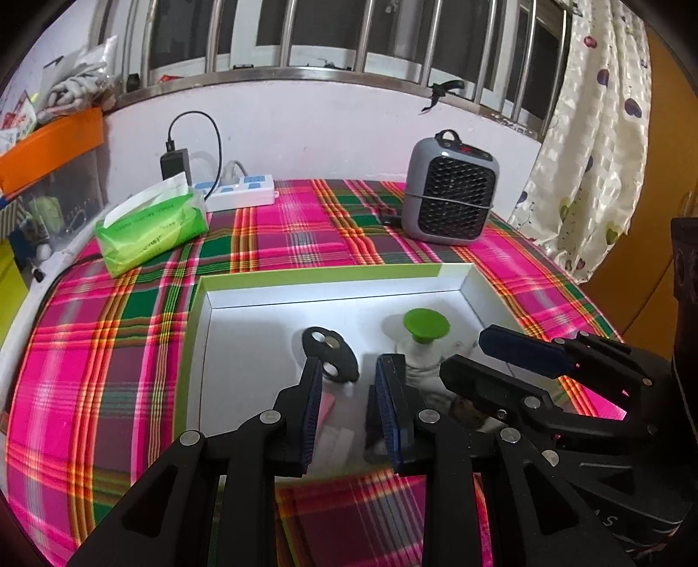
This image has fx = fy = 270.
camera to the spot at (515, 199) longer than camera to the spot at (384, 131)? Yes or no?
Yes.
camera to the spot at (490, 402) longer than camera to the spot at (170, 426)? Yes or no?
No.
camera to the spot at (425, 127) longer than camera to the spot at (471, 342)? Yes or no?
Yes.
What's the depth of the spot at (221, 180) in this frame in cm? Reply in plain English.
Maybe 35.2 centimeters.
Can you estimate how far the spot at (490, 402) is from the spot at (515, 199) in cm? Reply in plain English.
That's roughly 76.1 centimeters.
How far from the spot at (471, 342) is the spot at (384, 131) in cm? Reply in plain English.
44.2 centimeters or so.
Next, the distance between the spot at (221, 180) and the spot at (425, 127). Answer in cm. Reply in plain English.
That's roughly 40.9 centimeters.
